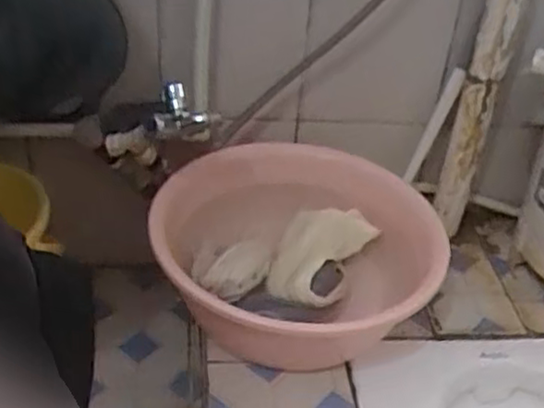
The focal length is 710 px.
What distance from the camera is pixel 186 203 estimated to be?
0.950 meters

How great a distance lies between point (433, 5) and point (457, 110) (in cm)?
15.1

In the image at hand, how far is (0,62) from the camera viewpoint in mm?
974

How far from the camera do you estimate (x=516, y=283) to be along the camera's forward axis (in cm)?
100.2

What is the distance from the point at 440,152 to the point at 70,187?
535 millimetres

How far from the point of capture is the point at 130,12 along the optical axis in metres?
0.975

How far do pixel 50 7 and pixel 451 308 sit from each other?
65.1 centimetres

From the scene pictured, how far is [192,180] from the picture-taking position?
946mm

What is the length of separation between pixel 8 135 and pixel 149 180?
0.695ft

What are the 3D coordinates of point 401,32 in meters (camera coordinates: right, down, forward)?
(0.170, -0.225, 0.941)

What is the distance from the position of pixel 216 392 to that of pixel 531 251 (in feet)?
1.562

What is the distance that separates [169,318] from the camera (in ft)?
3.624

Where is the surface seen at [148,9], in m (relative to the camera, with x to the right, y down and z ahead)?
(-0.175, -0.274, 0.993)

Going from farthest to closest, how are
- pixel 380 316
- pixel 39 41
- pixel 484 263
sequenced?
pixel 484 263
pixel 39 41
pixel 380 316

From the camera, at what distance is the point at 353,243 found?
37.19 inches

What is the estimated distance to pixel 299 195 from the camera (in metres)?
0.974

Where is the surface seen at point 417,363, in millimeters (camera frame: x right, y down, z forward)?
(182, 200, 899)

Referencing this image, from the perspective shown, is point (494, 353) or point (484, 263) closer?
point (494, 353)

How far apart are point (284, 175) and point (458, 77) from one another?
0.273m

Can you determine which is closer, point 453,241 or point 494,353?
point 494,353

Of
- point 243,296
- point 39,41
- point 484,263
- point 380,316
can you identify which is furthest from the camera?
point 484,263

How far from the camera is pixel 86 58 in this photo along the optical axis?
0.961 meters

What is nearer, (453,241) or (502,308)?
(502,308)
